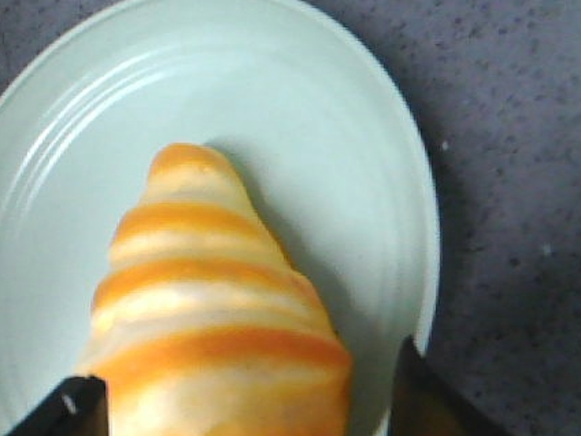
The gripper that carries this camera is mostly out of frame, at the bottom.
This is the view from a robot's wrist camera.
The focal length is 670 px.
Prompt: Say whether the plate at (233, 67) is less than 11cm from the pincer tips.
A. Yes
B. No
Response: B

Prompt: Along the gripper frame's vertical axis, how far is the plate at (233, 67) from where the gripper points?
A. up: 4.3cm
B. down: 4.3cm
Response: A

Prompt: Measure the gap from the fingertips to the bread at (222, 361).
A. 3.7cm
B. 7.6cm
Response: A

